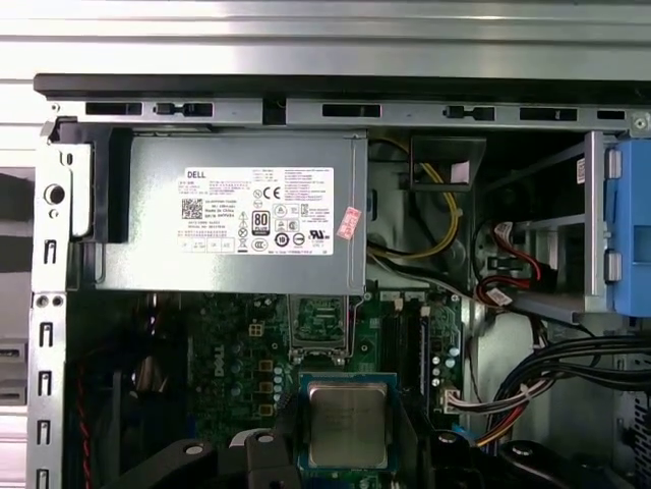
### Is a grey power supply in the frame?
yes

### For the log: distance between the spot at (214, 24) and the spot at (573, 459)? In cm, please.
Roughly 42.4 cm in a straight line.

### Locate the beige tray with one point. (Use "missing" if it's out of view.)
missing

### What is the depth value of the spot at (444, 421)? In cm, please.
Its depth is about 31.8 cm.

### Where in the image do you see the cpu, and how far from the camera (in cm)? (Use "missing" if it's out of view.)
(348, 420), 15.0 cm

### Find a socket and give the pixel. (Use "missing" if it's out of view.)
(317, 324)

